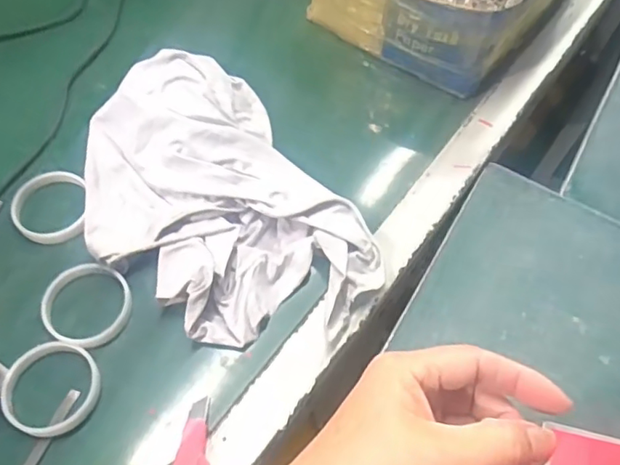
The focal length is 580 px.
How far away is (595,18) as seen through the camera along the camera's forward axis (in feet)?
2.70

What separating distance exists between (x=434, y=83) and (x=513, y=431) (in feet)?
1.95

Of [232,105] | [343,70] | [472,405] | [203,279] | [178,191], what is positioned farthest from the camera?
[343,70]

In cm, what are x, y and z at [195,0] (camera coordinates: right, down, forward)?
(-16.2, -33.0, 81.8)

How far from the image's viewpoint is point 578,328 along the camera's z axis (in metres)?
0.59

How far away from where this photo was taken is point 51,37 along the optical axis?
764mm

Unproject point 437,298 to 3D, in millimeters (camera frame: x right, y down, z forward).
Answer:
(131, 68, 596)

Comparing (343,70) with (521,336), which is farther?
(343,70)

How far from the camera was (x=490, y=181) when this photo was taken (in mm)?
674

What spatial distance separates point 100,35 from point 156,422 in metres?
0.53

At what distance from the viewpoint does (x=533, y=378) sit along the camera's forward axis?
241mm

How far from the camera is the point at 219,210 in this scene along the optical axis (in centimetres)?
59.7

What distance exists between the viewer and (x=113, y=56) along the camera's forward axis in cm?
75.6

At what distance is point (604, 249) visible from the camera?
634 mm

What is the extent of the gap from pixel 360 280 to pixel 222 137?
0.22m

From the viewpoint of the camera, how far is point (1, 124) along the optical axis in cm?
68.0

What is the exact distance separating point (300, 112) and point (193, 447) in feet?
1.32

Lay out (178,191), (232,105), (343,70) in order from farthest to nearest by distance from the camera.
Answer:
(343,70) → (232,105) → (178,191)

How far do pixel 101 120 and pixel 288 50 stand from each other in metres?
0.27

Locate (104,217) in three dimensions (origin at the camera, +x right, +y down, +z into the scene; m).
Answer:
(-0.216, -0.016, 0.604)

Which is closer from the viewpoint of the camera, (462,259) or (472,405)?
(472,405)

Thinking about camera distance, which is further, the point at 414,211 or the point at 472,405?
the point at 414,211

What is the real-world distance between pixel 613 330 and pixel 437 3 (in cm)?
39.8
